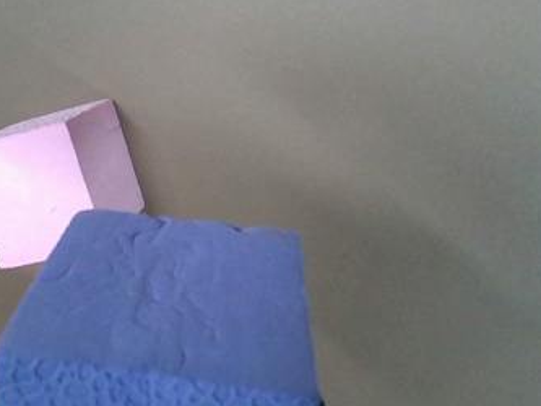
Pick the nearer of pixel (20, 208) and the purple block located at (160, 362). the purple block located at (160, 362)
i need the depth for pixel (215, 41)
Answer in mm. 311mm
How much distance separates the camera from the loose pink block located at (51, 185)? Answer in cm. 28.2cm
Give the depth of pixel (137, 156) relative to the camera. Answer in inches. 13.3in
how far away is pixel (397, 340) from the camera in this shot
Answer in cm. 35.7cm
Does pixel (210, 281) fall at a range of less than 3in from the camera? no
